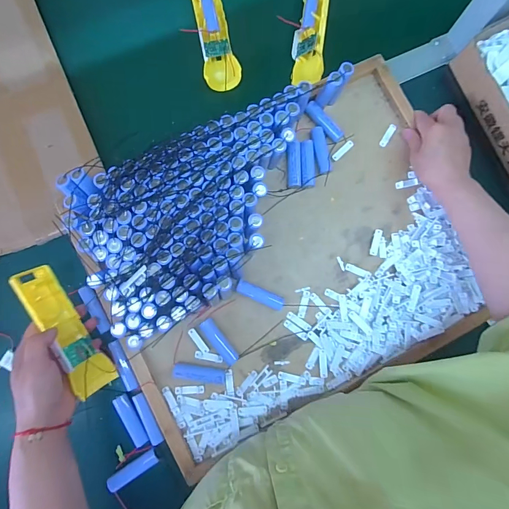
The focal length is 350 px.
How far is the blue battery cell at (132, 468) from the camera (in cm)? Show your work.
Edge pixels: (107, 488), (155, 455)
Actual span ≈ 7.2 cm
Apparent span = sqrt((155 - 107)^2 + (488 - 455)^2) = 58 px
Depth = focal length * actual span / apparent span = 350 * 7.2 / 58 = 43.4 cm
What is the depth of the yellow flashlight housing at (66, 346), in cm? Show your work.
Edge pixels: (29, 269), (99, 390)
Actual span ≈ 16.5 cm
Apparent span = sqrt((99 - 29)^2 + (390 - 269)^2) = 140 px
Depth = focal length * actual span / apparent span = 350 * 16.5 / 140 = 41.2 cm
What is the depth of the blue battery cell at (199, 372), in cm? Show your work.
Edge pixels: (172, 369), (225, 378)
Actual span ≈ 6.8 cm
Apparent span = sqrt((225 - 172)^2 + (378 - 369)^2) = 54 px
Depth = focal length * actual span / apparent span = 350 * 6.8 / 54 = 44.1 cm
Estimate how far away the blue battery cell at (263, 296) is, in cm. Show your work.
Edge pixels: (236, 285), (284, 306)
Actual span ≈ 6.9 cm
Apparent span = sqrt((284 - 236)^2 + (306 - 285)^2) = 52 px
Depth = focal length * actual span / apparent span = 350 * 6.9 / 52 = 46.4 cm
